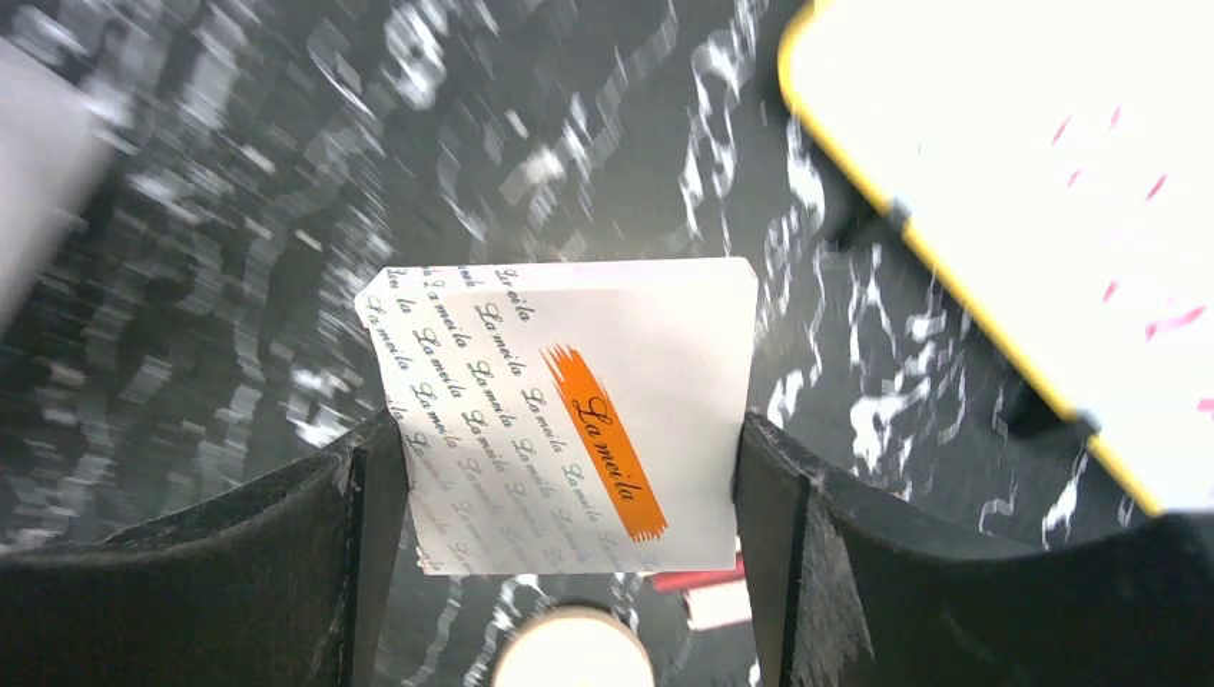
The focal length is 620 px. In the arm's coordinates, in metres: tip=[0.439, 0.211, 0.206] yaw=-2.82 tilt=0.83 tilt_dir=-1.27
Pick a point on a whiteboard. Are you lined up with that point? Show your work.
Whiteboard: at (1005, 115)
Where the gripper would land if it went straight down: (575, 423)
Error right in the image ≈ 0.181 m
Error up in the image ≈ 0.111 m
Image right, in the arm's axes = (cos(yaw), sin(yaw)) = (cos(-2.82), sin(-2.82)) = (-0.949, -0.316)
Image up, in the arm's axes = (-sin(yaw), cos(yaw)) = (0.316, -0.949)
Move = error right * image right + error up * image up = 0.181 * (-0.949, -0.316) + 0.111 * (0.316, -0.949) = (-0.137, -0.163) m
New position = tip + move = (0.439, 0.211) + (-0.137, -0.163) = (0.302, 0.048) m
Distance to move = sqrt((-0.137)^2 + (-0.163)^2) = 0.213 m
Lined up (within 0.02 m)? 0.213 >= 0.02, so no
